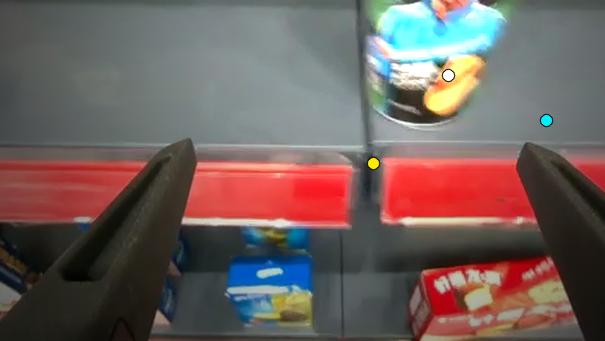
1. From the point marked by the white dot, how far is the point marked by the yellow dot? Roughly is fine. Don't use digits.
six centimetres
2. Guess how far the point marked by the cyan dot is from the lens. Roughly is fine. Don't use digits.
twenty-four centimetres
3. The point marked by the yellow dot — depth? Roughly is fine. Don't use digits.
twenty-four centimetres
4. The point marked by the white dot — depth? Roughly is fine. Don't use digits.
twenty-one centimetres
